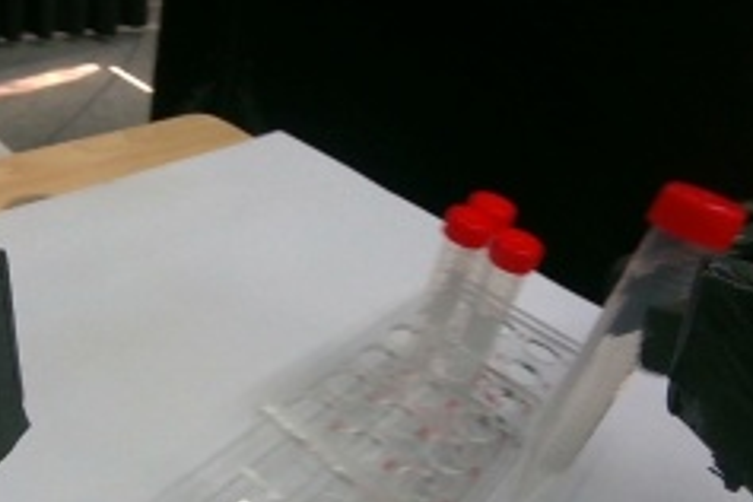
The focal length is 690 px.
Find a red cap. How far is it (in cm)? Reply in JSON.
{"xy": [694, 214], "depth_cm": 18.0}
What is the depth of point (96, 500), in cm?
29.6
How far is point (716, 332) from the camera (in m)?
0.081
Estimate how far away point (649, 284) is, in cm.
19.4
